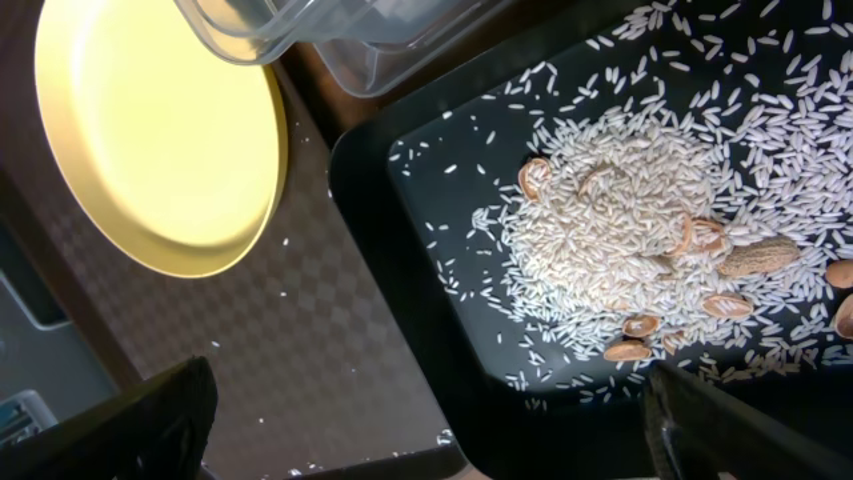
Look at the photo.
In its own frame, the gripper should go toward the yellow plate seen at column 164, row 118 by 16.2 cm left and 2.8 cm up.
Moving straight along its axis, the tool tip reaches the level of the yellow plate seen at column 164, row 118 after 20.1 cm.
